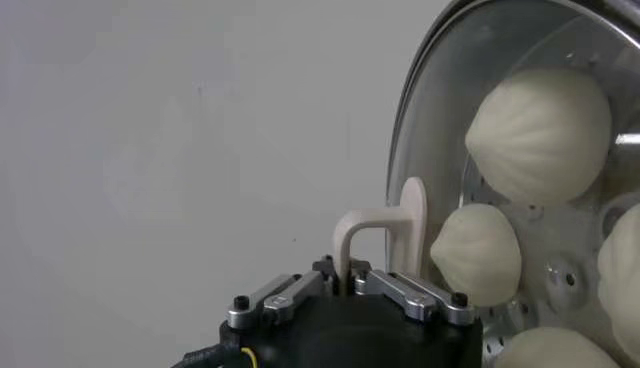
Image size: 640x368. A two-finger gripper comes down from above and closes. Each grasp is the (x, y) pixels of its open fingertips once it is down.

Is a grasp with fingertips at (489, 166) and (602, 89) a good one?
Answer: Yes

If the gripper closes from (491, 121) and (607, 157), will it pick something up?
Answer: Yes

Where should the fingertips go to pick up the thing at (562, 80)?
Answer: [[506, 202], [527, 60]]

